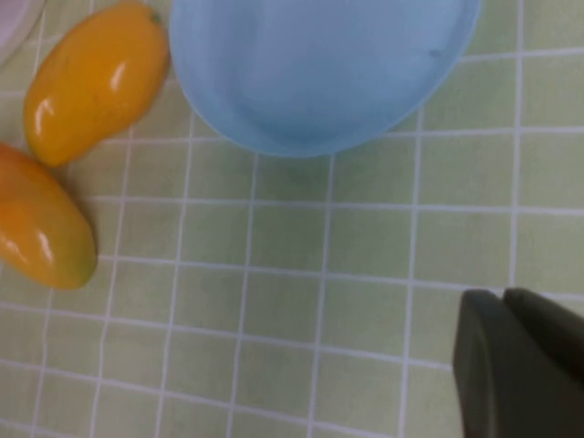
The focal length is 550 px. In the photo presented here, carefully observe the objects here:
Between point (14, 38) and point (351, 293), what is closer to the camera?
point (351, 293)

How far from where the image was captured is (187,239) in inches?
13.62

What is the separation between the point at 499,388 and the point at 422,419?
0.737 ft

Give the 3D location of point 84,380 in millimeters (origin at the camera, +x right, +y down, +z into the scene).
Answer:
(-133, 97, 361)

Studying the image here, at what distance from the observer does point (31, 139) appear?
35.4 centimetres

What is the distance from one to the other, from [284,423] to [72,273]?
15.9cm

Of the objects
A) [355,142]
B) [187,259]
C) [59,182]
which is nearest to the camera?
[355,142]

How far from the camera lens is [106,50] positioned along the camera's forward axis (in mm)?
322

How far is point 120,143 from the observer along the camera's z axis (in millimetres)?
374

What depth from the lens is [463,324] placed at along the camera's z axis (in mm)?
114

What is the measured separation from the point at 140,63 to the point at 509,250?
22.9 centimetres

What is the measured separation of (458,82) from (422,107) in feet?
0.071

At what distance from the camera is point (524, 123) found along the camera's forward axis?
0.281 m

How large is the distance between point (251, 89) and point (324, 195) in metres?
0.083

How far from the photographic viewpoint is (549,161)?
275mm

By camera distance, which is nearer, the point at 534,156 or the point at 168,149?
the point at 534,156

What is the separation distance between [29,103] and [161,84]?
81 mm

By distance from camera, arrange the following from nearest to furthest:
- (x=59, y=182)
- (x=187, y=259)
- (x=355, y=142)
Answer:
1. (x=355, y=142)
2. (x=187, y=259)
3. (x=59, y=182)

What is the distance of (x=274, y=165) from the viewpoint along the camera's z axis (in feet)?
1.083

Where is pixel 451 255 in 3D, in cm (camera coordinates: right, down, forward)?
(8.3, 1.2, 28.6)

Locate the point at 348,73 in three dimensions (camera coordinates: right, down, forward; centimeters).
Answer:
(3.3, -9.0, 31.9)

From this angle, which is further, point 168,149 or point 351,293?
point 168,149

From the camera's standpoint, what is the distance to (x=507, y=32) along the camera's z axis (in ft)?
0.953
